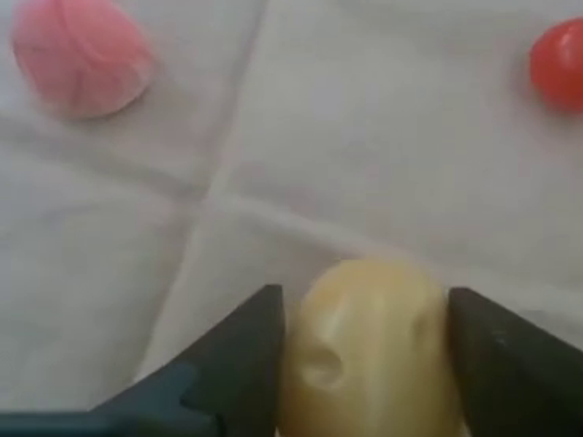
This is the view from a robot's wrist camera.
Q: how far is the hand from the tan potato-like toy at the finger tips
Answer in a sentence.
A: The distance separating the tan potato-like toy from the fingertips is 2.0 cm.
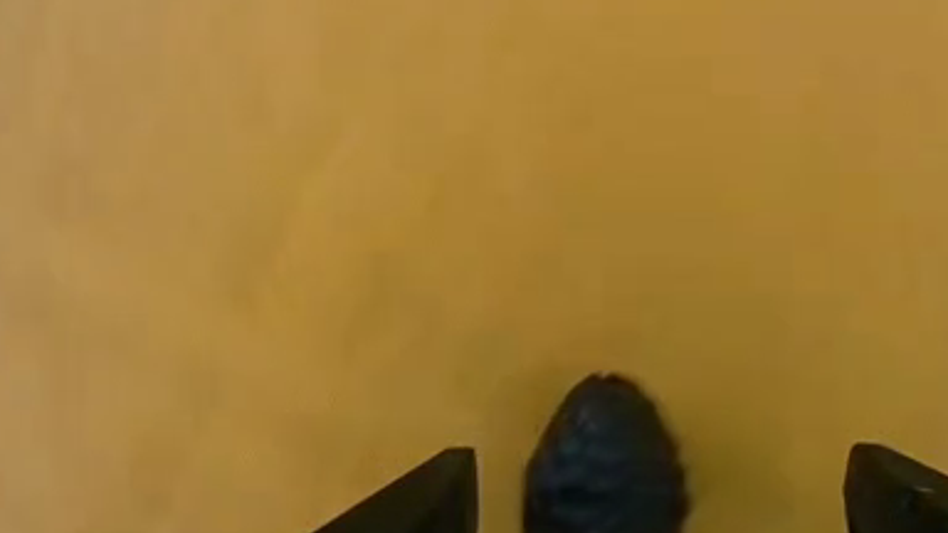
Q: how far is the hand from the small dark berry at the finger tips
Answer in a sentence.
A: The distance separating the small dark berry from the fingertips is 0.6 cm.
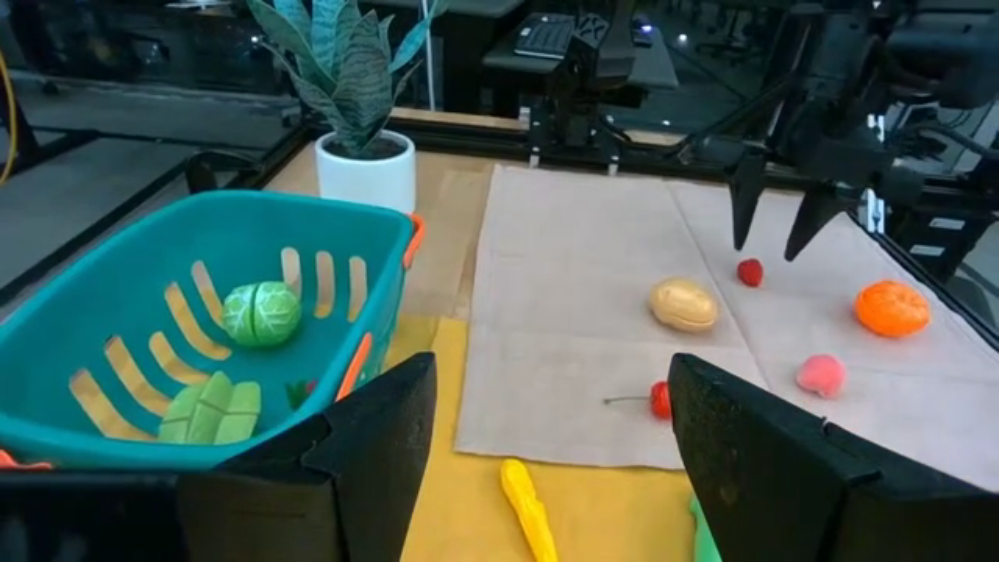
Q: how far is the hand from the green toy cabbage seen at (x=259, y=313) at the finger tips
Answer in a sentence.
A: The distance separating the green toy cabbage seen at (x=259, y=313) from the fingertips is 29.2 cm.
